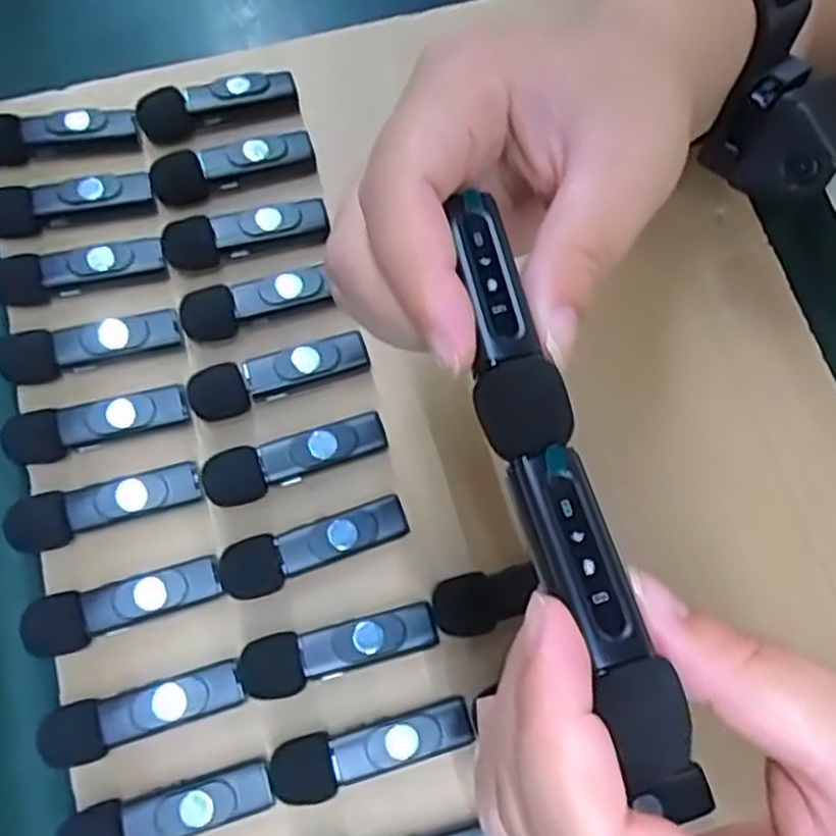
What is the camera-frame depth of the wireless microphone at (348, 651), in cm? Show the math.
Edge pixels: (237, 677), (434, 623)
Actual size across the view ≈ 6.7 cm
Size in the image = √((434 - 237)² + (677 - 623)²) = 204 px
Focal length ≈ 780 px
Depth = focal length · actual size / size in the image = 780 · 6.7 / 204 = 25.6 cm
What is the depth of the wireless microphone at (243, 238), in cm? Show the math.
Edge pixels: (162, 250), (328, 222)
Actual size across the view ≈ 6.5 cm
Size in the image = √((328 - 162)² + (250 - 222)²) = 168 px
Depth = focal length · actual size / size in the image = 780 · 6.5 / 168 = 30.2 cm
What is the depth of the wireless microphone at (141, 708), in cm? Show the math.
Edge pixels: (37, 746), (241, 684)
Actual size across the view ≈ 6.8 cm
Size in the image = √((241 - 37)² + (746 - 684)²) = 213 px
Depth = focal length · actual size / size in the image = 780 · 6.8 / 213 = 24.9 cm
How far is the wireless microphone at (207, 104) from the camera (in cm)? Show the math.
Edge pixels: (138, 124), (294, 82)
Actual size across the view ≈ 6.6 cm
Size in the image = √((294 - 138)² + (124 - 82)²) = 162 px
Depth = focal length · actual size / size in the image = 780 · 6.6 / 162 = 31.8 cm
